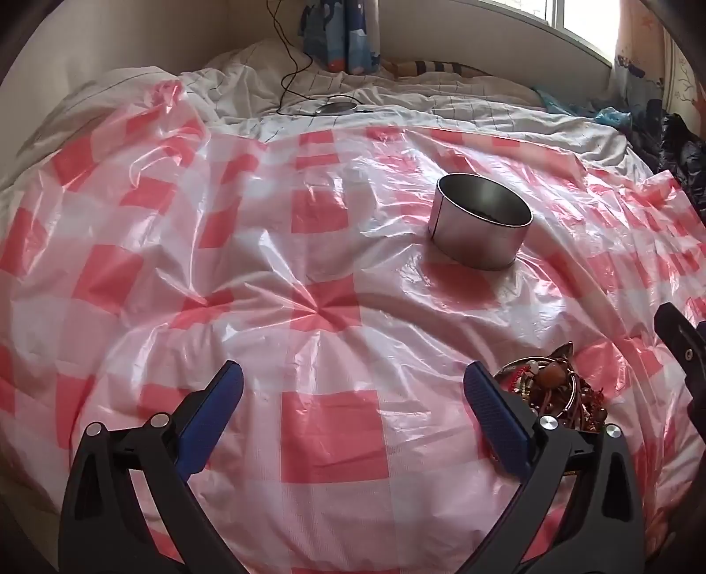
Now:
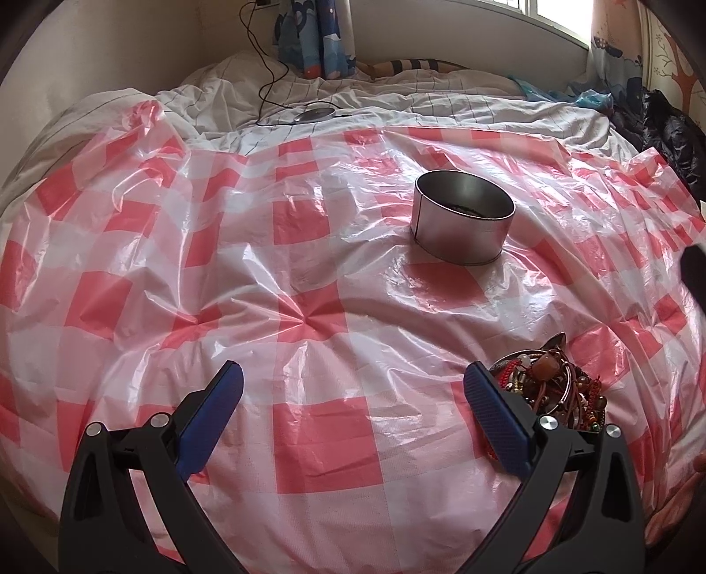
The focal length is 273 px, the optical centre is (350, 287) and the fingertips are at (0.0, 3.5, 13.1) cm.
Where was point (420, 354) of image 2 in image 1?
[431, 352]
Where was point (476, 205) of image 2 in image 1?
[494, 211]
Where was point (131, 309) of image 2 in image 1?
[141, 286]
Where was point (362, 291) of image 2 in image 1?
[377, 286]
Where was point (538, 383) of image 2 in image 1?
[543, 390]
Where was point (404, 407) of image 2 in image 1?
[414, 403]
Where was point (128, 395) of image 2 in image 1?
[132, 373]
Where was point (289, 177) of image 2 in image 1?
[309, 167]
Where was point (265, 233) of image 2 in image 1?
[283, 221]
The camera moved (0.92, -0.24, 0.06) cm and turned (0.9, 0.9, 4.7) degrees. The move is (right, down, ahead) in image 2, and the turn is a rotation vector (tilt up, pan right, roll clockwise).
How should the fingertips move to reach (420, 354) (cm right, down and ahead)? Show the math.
Same point in image 1: (431, 352)
Lens distortion: too large to triangulate
Estimated depth ~ 17.6 cm
Right of the camera ~ 4.7 cm
Down from the camera ~ 4.5 cm
From the fingertips = (right, down, depth) - fingertips = (4.7, 4.5, 17.6) - (0.0, 3.5, 13.1) = (4.7, 1.0, 4.5) cm
Between the fingers? no
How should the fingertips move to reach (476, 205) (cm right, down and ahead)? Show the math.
Same point in image 1: (494, 211)
Lens distortion: too large to triangulate
Estimated depth ~ 26.2 cm
Right of the camera ~ 13.6 cm
Down from the camera ~ -8.8 cm
From the fingertips = (right, down, depth) - fingertips = (13.6, -8.8, 26.2) - (0.0, 3.5, 13.1) = (13.6, -12.3, 13.1) cm
Between the fingers? no
